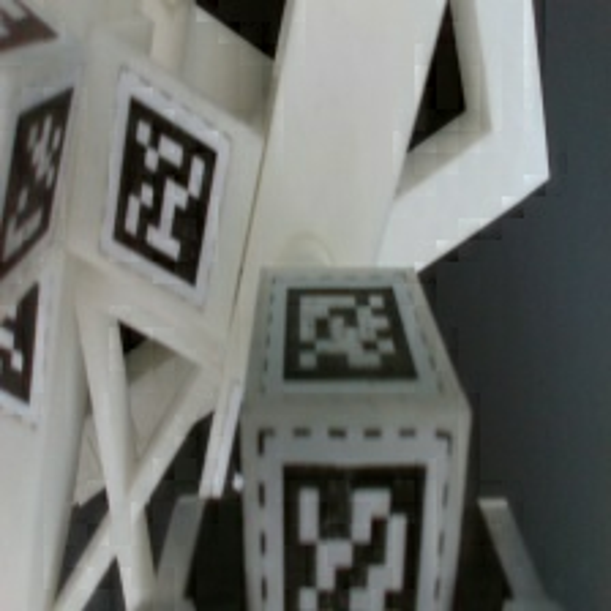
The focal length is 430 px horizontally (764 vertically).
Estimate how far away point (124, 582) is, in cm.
13.7
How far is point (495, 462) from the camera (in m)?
0.237
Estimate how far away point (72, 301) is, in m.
0.115
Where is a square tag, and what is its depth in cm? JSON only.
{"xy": [167, 167], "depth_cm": 10.2}
